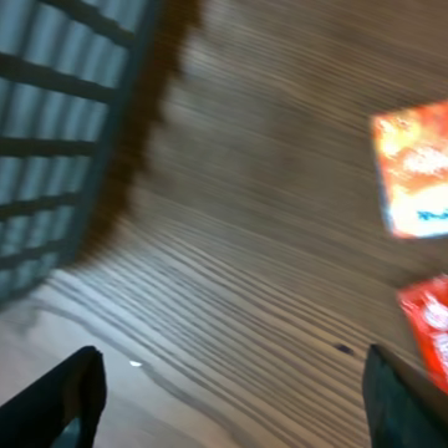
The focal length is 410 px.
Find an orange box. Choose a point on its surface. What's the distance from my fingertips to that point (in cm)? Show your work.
Where the fingertips would meet: at (230, 367), depth ~ 9.5 cm
Orange box: at (431, 168), depth ~ 23.0 cm
Forward = object depth - fingertip depth = 23.0 - 9.5 = 13.5 cm
Right of the fingertips ~ 11.4 cm
Down from the fingertips ~ -6.6 cm
Straight-line distance = sqrt(forward**2 + right**2 + down**2) = sqrt(13.5**2 + 11.4**2 + (-6.6)**2) = 18.9 cm
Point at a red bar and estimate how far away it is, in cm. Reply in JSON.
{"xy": [446, 349], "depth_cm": 25.3}
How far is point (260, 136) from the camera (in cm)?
28.2
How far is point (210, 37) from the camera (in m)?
0.283
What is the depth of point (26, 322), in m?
0.361
